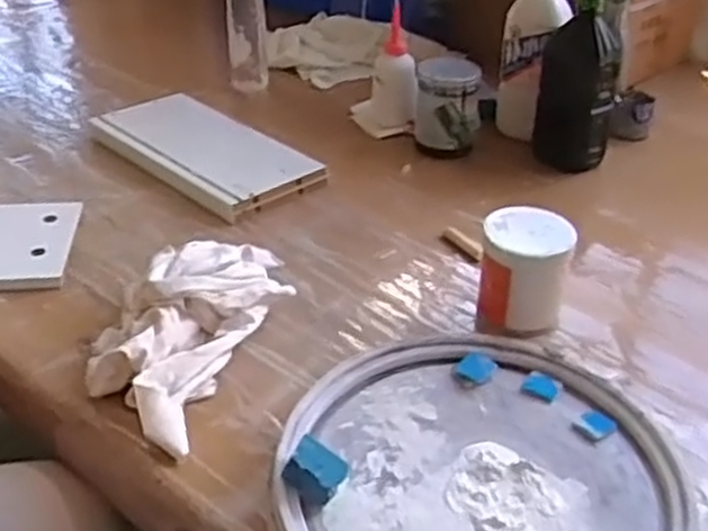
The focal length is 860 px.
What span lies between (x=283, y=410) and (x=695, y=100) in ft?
3.806

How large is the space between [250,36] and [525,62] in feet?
1.359

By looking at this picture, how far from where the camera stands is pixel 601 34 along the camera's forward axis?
110.2 cm

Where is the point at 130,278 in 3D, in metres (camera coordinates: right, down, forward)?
(-0.223, 0.012, 0.880)

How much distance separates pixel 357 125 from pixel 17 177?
1.543 ft

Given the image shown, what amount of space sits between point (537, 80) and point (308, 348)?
23.30 inches

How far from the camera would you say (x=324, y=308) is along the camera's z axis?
0.857 m

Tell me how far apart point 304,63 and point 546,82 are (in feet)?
1.521

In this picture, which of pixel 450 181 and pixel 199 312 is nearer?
pixel 199 312

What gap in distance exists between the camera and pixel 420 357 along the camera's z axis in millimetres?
762

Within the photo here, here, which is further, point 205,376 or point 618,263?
point 618,263

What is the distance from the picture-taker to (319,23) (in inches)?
58.47

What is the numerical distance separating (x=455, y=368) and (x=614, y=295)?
10.39 inches

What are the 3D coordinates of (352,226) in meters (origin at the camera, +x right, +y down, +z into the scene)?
(0.000, -0.048, 1.039)

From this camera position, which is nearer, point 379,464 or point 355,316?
point 379,464

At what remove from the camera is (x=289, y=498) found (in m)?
0.616

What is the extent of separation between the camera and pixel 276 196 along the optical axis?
1.045 meters

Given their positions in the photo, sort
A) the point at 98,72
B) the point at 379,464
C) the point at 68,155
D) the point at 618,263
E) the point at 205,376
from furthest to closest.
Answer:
the point at 98,72 → the point at 68,155 → the point at 618,263 → the point at 205,376 → the point at 379,464

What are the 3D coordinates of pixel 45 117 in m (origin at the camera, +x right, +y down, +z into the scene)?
(-0.435, -0.211, 1.232)

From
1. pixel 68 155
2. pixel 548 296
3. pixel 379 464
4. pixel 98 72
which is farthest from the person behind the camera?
pixel 98 72

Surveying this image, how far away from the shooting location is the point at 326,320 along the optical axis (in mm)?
844

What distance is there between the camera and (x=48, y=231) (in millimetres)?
945

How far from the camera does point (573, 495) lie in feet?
2.100
